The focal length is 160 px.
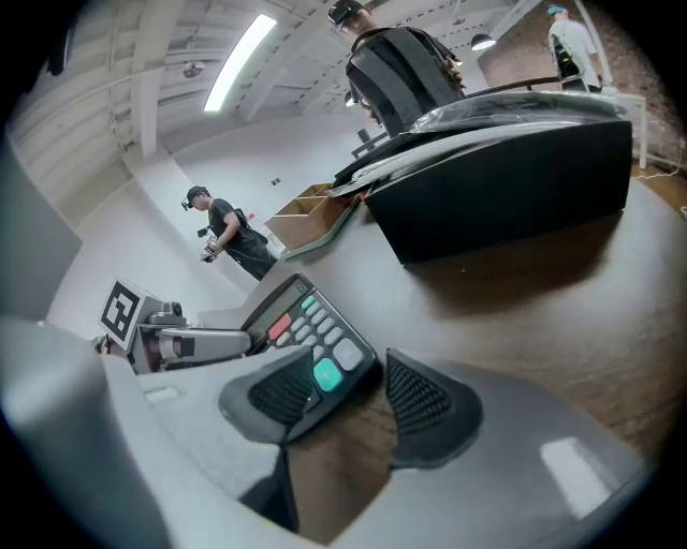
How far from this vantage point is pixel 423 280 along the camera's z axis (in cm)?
14.7

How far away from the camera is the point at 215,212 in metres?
1.250

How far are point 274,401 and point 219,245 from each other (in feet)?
5.343

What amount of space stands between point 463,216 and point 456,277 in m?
0.052

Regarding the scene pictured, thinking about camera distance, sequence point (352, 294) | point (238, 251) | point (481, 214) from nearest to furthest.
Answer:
point (481, 214)
point (352, 294)
point (238, 251)

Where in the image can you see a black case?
(505, 183)

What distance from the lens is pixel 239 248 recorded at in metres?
1.430

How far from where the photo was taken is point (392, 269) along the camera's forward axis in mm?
184

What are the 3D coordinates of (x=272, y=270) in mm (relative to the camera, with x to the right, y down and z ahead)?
(-250, 2, 505)

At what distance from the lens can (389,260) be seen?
20.0cm

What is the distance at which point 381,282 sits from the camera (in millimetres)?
180

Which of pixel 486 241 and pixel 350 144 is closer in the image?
pixel 486 241

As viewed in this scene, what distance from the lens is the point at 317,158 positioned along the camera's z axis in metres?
3.318

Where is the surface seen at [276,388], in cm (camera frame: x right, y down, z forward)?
(-3.3, 5.5, 6.2)

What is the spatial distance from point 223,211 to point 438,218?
176.6 cm

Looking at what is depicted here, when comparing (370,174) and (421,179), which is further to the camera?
(370,174)

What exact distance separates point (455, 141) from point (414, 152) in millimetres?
38

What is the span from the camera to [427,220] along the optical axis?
12.7 centimetres
